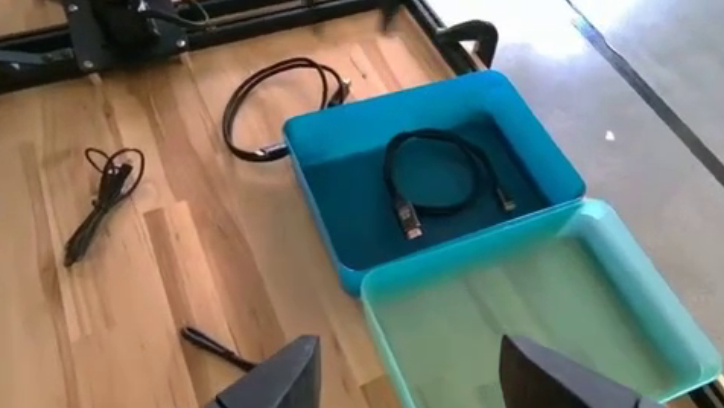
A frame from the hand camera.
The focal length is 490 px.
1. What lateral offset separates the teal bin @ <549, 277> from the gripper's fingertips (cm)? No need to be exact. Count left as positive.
-17
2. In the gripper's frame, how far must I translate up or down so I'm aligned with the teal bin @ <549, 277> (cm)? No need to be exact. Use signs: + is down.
13
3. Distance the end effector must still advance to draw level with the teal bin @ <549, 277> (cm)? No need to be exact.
37
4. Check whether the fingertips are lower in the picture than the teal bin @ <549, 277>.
yes
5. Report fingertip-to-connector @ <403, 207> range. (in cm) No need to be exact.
40
